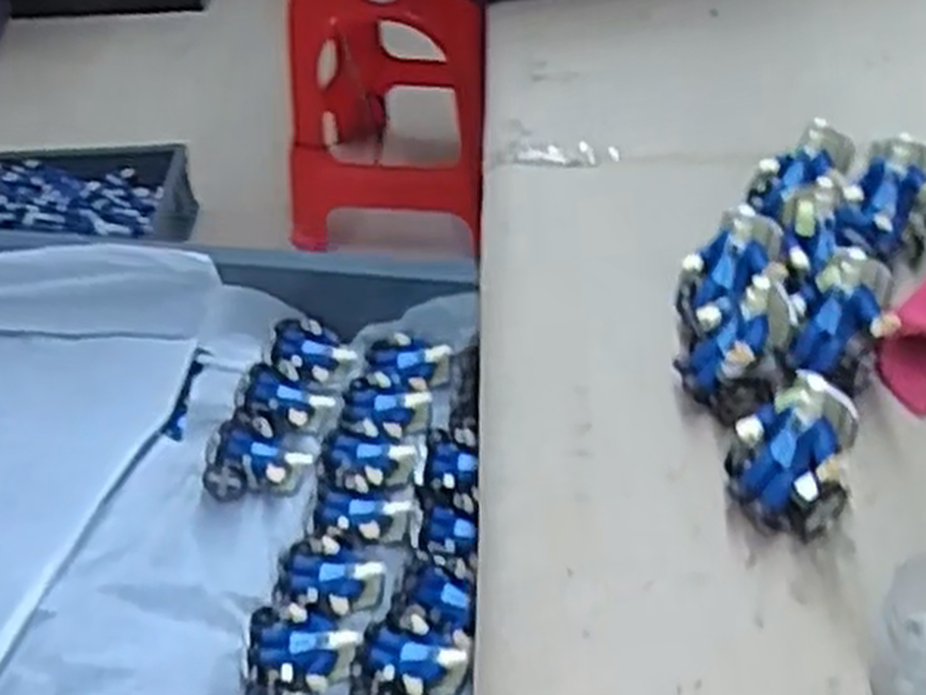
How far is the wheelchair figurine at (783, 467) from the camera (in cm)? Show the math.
Edge pixels: (802, 374), (803, 540)
True span ~ 6.8 cm
Span in pixels = sqrt((803 - 802)**2 + (540 - 374)**2) = 166 px
Focal length ~ 1120 px
Depth = focal length * true span / span in pixels = 1120 * 6.8 / 166 = 45.9 cm
